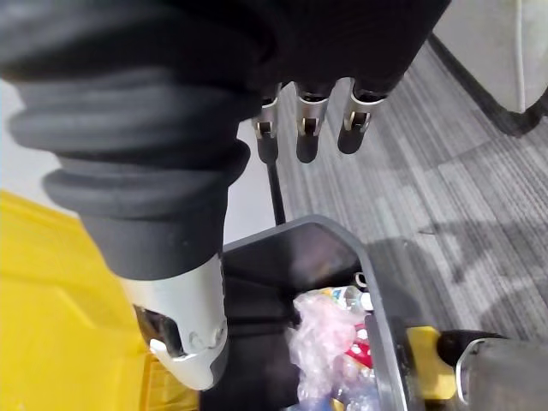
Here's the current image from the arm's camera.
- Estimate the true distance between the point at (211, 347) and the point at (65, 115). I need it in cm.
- 6.9 cm.
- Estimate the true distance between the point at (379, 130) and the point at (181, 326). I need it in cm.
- 78.9 cm.
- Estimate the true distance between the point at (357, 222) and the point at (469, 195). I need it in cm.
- 24.2 cm.
